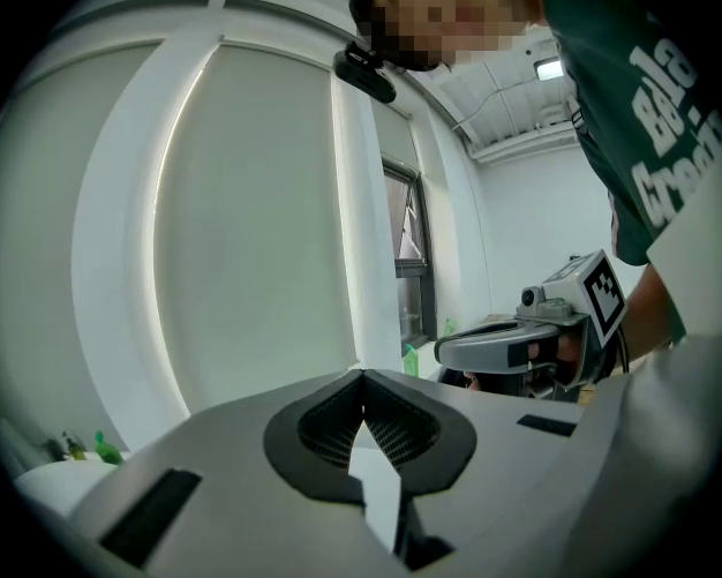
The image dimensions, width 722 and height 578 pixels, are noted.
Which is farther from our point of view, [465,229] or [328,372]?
[465,229]

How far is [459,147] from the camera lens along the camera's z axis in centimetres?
139.9

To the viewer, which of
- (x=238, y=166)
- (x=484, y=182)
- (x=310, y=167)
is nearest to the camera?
(x=238, y=166)

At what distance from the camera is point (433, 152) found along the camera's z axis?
1.100 m

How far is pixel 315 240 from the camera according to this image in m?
0.688

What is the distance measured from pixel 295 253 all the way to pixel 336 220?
0.244m

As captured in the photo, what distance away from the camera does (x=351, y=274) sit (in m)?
0.778

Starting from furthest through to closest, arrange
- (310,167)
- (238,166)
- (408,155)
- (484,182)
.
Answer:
(484,182), (408,155), (310,167), (238,166)

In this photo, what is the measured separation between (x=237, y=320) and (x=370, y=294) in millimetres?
509

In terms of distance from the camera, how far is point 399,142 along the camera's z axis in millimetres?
1058

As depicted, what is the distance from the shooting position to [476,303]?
1.411 m

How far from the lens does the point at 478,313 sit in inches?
56.82

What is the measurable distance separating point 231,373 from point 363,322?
0.560 m

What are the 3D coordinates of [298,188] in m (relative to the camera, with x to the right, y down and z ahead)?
(-0.257, -0.412, 0.631)

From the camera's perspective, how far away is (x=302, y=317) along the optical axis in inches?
26.02

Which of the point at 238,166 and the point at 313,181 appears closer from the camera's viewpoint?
the point at 238,166

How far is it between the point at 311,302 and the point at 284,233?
0.954 feet

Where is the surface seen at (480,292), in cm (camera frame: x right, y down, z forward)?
(113.5, 3.5, 147.3)

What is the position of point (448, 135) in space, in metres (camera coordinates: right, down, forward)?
(0.833, -1.458, 1.230)

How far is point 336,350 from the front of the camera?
74.9 centimetres

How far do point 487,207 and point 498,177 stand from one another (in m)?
0.437

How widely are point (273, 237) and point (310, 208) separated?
0.662ft

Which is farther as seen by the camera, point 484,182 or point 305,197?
point 484,182
